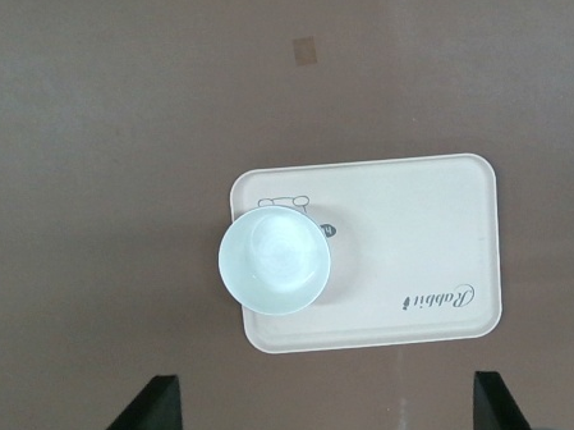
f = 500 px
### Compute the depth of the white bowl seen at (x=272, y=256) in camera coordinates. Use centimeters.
Looks like 56.9 centimeters.

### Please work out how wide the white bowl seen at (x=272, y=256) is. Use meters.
The white bowl seen at (x=272, y=256): about 0.118 meters.

